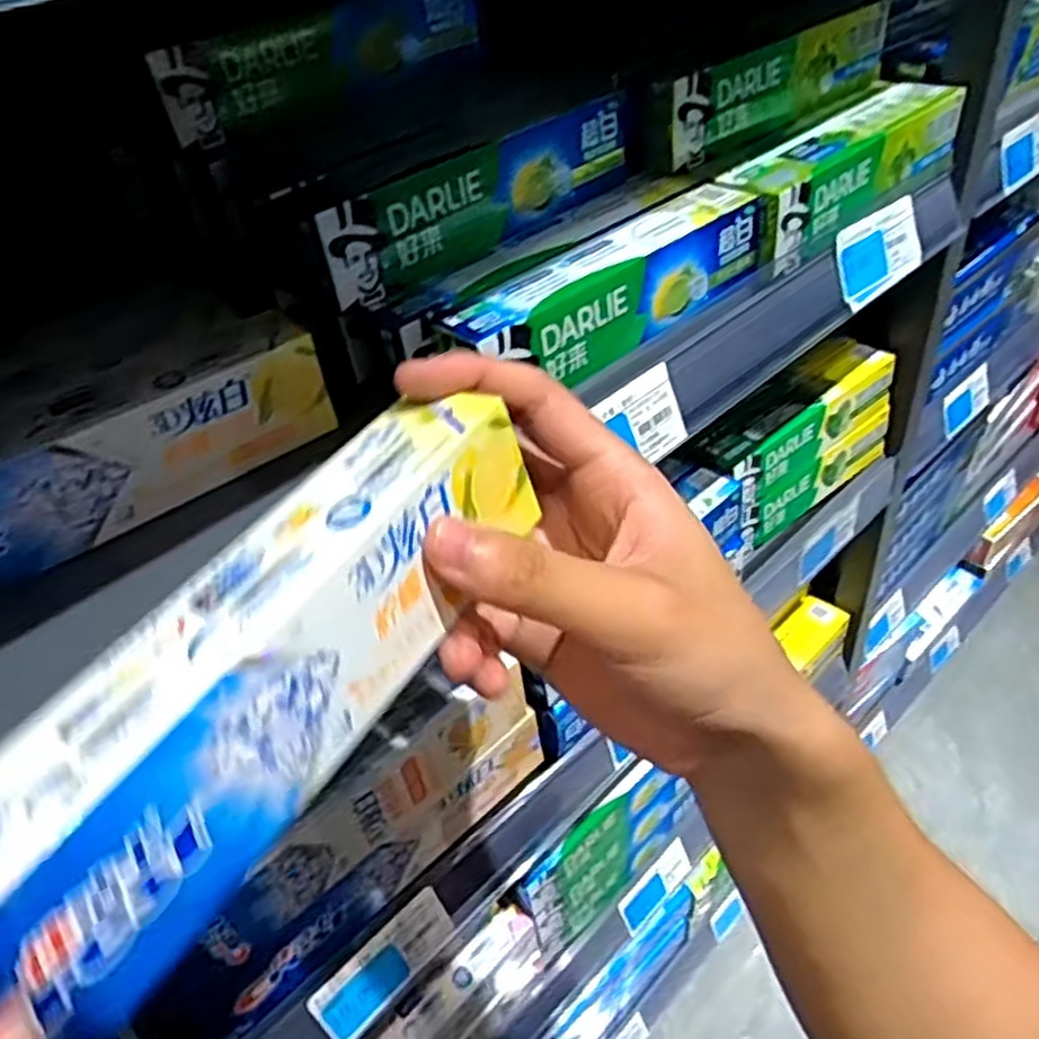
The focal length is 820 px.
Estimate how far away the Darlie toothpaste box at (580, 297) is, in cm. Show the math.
Opposite edges: (452, 347), (748, 192)
Real size ≈ 16.0 cm
Size in the image = √((748 − 452)² + (347 − 192)²) = 334 px
Distance = focal length × real size ÷ size in the image = 820 × 16.0 ÷ 334 = 39.3 cm
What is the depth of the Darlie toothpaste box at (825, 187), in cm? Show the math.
Opposite edges: (763, 205), (964, 99)
Real size ≈ 13.4 cm
Size in the image = √((964 − 763)² + (205 − 99)²) = 227 px
Distance = focal length × real size ÷ size in the image = 820 × 13.4 ÷ 227 = 48.4 cm
